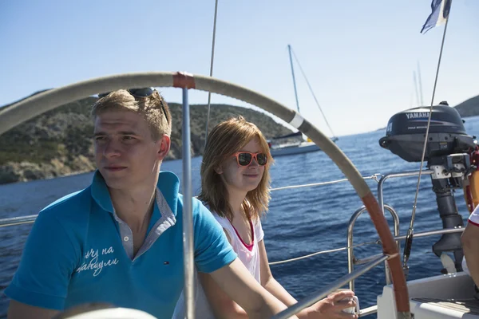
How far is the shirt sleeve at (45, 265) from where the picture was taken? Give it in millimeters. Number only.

1212

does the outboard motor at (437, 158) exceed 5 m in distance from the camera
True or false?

false

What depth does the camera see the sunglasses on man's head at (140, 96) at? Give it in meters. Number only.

1.268

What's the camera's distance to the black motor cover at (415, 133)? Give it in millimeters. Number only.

2431

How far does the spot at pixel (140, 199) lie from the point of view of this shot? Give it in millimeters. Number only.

1337

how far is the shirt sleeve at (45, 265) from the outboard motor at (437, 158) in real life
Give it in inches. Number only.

66.5

